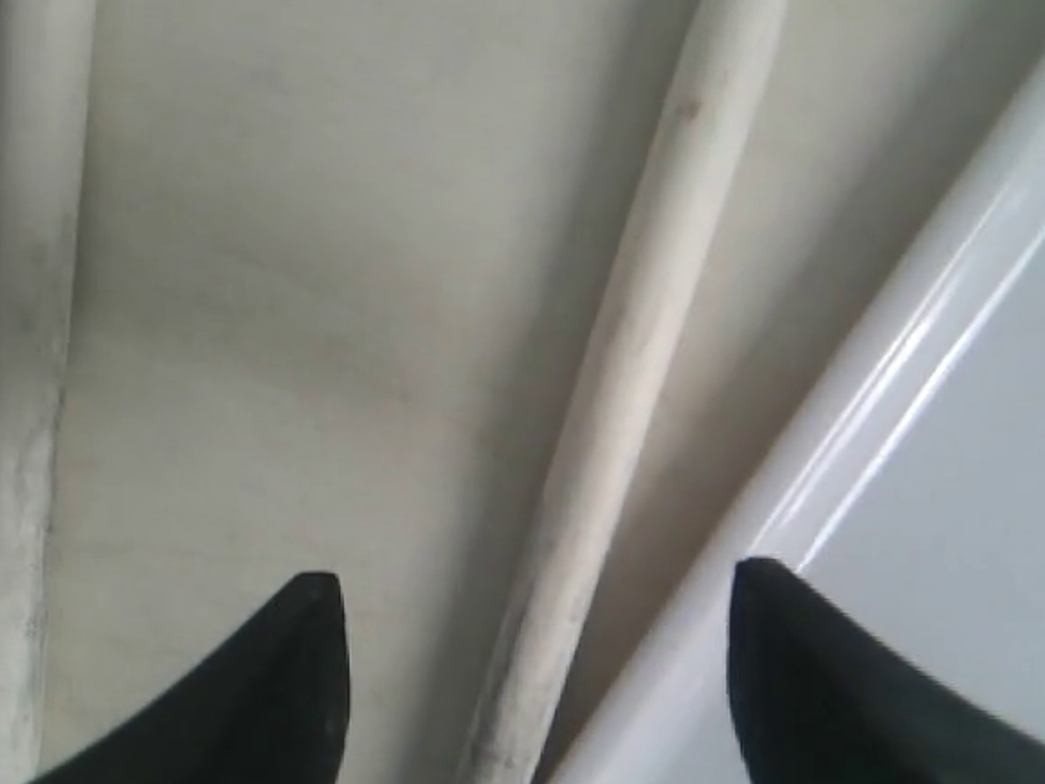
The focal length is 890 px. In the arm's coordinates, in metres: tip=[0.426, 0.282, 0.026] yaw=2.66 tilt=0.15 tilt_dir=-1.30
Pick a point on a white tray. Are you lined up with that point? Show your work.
White tray: pixel (925, 528)
Going straight down, the gripper lands at: (552, 506)
Error right in the image ≈ 0.066 m
Error up in the image ≈ 0.001 m
Image right, in the arm's axes = (cos(yaw), sin(yaw)) = (cos(2.66), sin(2.66)) = (-0.886, 0.463)
Image up, in the arm's axes = (-sin(yaw), cos(yaw)) = (-0.463, -0.886)
Move = error right × image right + error up × image up = 0.066 × (-0.886, 0.463) + 0.001 × (-0.463, -0.886) = (-0.059, 0.030) m
Goal = tip + move = (0.426, 0.282) + (-0.059, 0.030) = (0.367, 0.312) m
Length of the move = √((-0.059)² + 0.030²) = 0.066 m
Lined up (within 0.02 m)? 0.066 ≥ 0.02, so no
